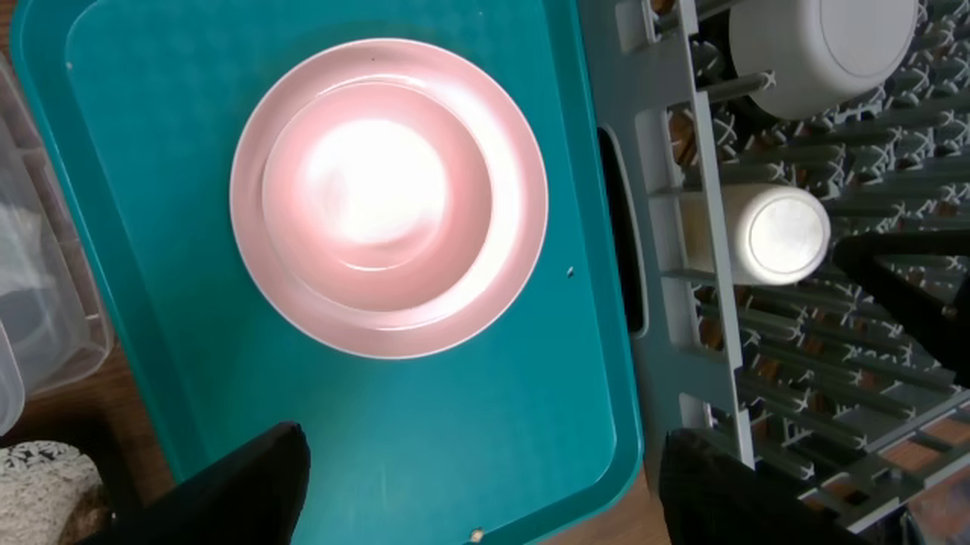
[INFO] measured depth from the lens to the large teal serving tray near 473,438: 350 millimetres.
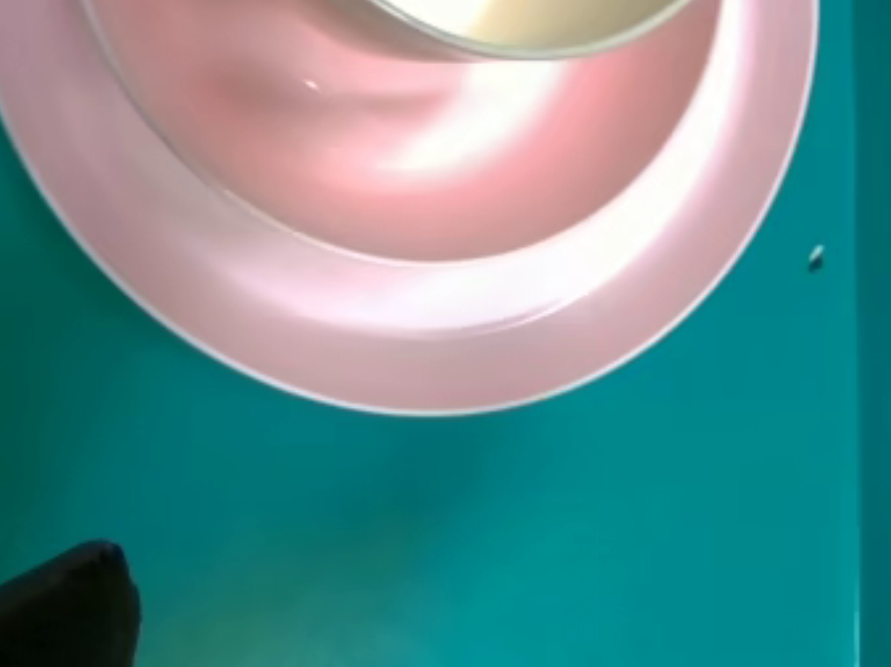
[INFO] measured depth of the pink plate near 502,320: 213 millimetres.
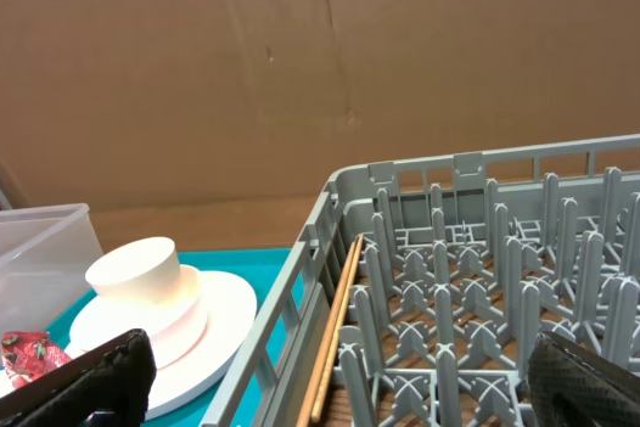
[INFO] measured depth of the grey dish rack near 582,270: 288 millimetres.
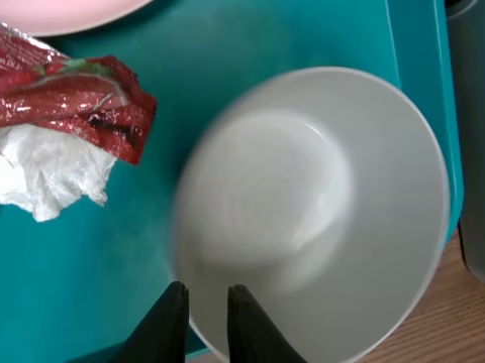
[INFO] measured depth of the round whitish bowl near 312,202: 170 millimetres.
